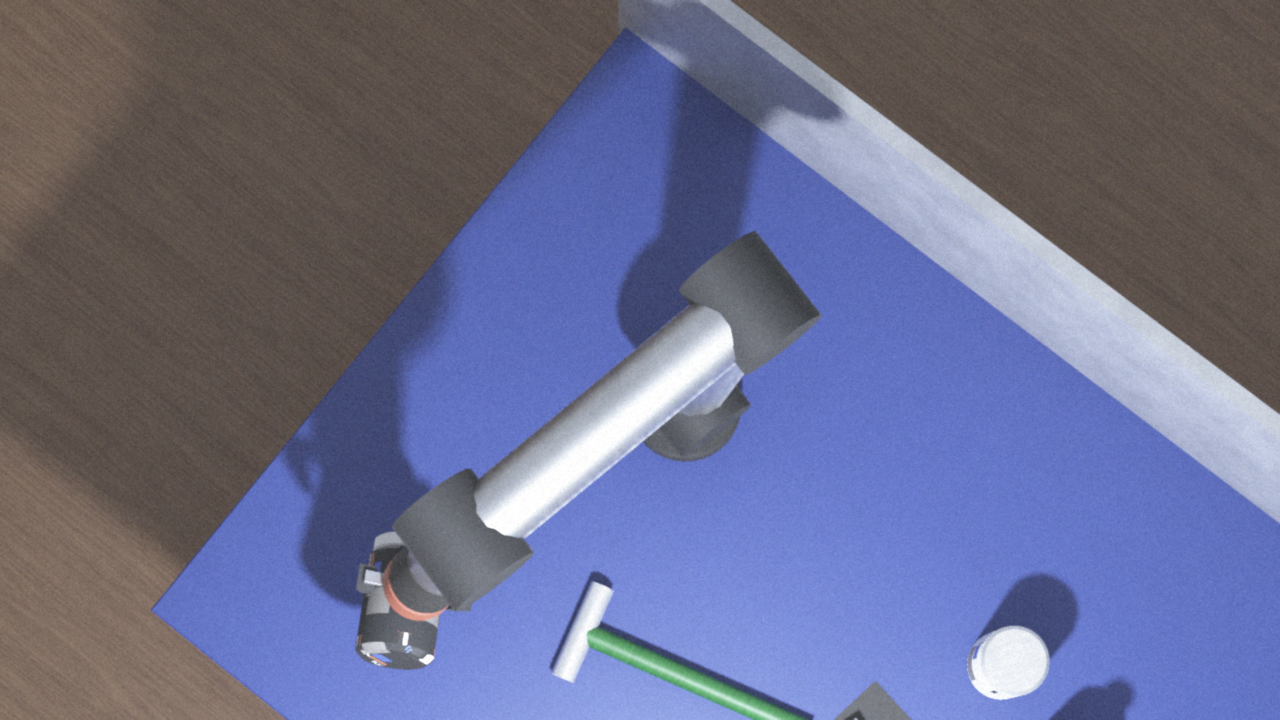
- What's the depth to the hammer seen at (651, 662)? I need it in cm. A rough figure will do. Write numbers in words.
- Two hundred eighty-four centimetres.
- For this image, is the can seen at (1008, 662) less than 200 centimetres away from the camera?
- No.
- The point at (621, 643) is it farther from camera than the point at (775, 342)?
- Yes.
